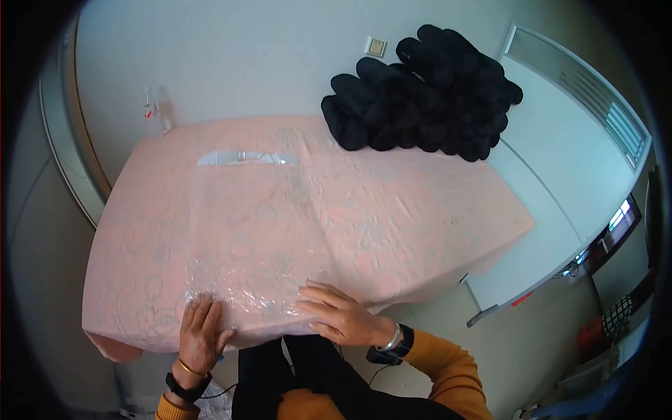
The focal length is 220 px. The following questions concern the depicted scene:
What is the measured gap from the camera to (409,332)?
32.4 centimetres

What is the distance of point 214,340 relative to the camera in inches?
10.54

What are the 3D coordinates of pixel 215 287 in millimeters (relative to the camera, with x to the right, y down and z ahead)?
(-224, 126, 343)

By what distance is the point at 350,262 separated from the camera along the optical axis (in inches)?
17.61

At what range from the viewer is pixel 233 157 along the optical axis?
21.50 inches

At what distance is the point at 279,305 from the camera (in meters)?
0.353

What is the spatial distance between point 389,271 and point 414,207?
236mm

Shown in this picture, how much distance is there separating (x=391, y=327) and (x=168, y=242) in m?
0.483

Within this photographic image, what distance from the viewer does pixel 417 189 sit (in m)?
0.641

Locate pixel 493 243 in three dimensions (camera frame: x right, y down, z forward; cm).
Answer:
(56.8, 8.4, 61.2)

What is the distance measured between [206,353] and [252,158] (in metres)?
0.507

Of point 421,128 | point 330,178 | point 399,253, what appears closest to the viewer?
point 399,253

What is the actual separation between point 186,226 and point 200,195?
0.312ft

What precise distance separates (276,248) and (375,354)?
282mm

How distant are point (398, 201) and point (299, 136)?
15.91 inches

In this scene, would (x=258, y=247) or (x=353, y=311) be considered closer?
(x=353, y=311)

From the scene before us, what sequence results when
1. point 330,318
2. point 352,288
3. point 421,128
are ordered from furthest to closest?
point 421,128, point 352,288, point 330,318

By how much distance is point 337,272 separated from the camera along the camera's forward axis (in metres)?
0.423

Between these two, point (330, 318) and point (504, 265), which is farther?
point (504, 265)

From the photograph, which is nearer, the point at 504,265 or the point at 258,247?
the point at 258,247

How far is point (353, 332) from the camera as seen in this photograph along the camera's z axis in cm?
29.7

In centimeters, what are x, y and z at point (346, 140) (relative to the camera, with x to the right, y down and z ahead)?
(3.7, -26.0, 67.5)

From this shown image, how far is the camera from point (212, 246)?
0.389 meters
